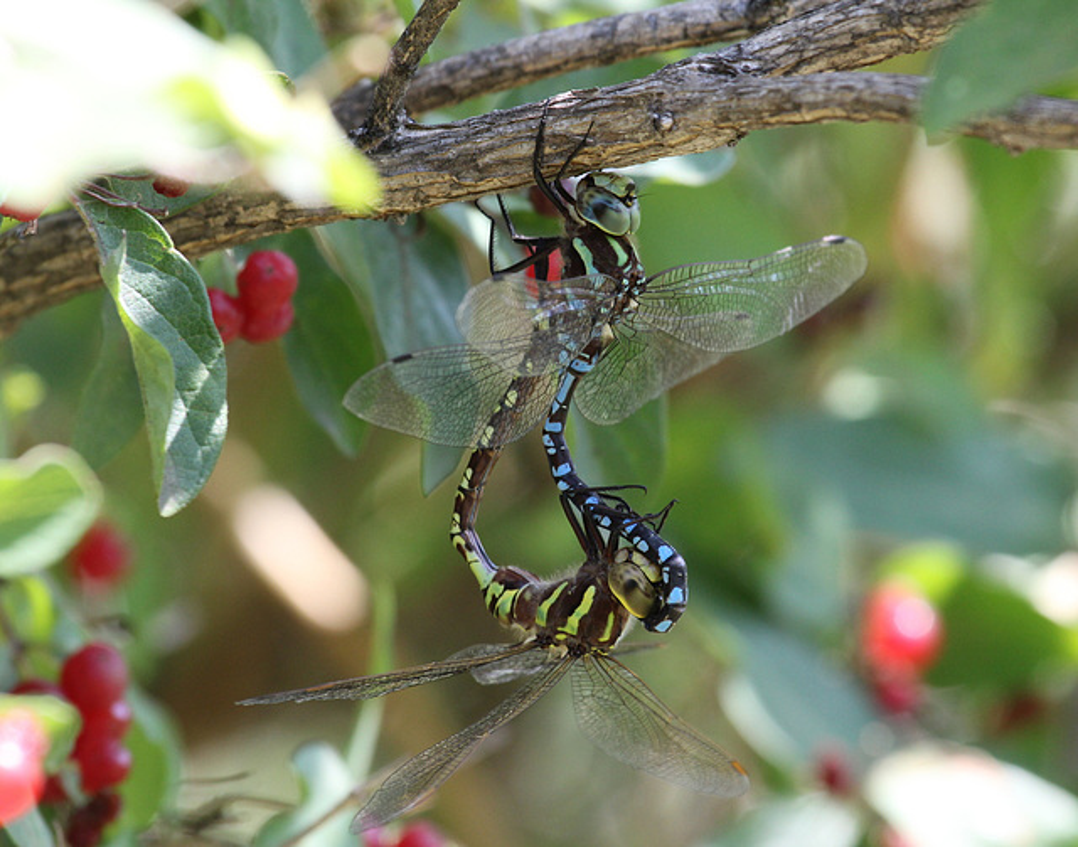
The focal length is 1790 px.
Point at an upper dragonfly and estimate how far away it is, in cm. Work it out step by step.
Pixel: (597, 325)
Endpoints: (344, 401), (859, 245)
Span in pixels = sqrt((859 - 344)^2 + (401 - 245)^2) = 538 px
Actual span: about 7.3 cm
Distance = focal length * actual span / span in pixels = 1790 * 7.3 / 538 = 24.3 cm
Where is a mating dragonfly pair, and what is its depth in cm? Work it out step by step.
Pixel: (608, 379)
Endpoints: (391, 819), (634, 187)
Span in pixels = sqrt((634 - 391)^2 + (819 - 187)^2) = 677 px
Actual span: about 9.1 cm
Distance = focal length * actual span / span in pixels = 1790 * 9.1 / 677 = 24.1 cm
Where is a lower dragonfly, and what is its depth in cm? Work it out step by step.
Pixel: (541, 660)
Endpoints: (243, 701), (642, 681)
Span in pixels = sqrt((642 - 243)^2 + (701 - 681)^2) = 400 px
Actual span: about 5.4 cm
Distance = focal length * actual span / span in pixels = 1790 * 5.4 / 400 = 24.2 cm
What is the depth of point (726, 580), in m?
0.351
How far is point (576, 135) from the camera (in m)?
0.198
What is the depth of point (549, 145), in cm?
20.0
